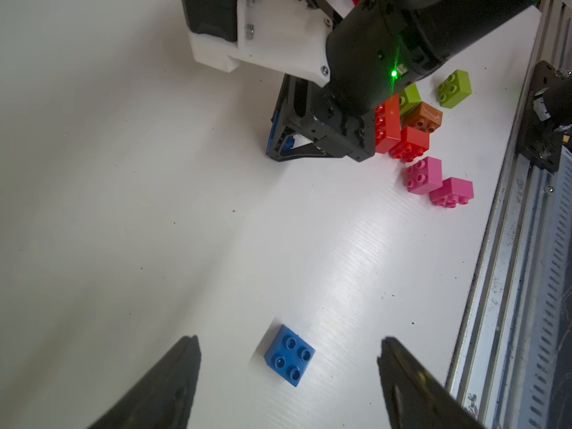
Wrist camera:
1. What's the range from the camera to the table at (96, 222)? (Unit: millimetres) Reply in plain English.
208 mm or so.
2. How far is the blue brick at (289, 355) from where the picture was taken? (Unit: millimetres) Reply in plain English.
About 207 mm from the camera.
3. Looking at this photo, what's the depth of the spot at (52, 213)? (Unit: millimetres) Reply in plain English.
The camera is 202 mm from the spot at (52, 213).
4. How far into the scene is the spot at (168, 203), counting from the camera? (Unit: millimetres) Reply in plain English.
The spot at (168, 203) sits about 225 mm away.
5. Identify whichever of the spot at (353, 282) and the spot at (292, 371) lies farther from the camera. Reply in plain English.
The spot at (353, 282) is farther.
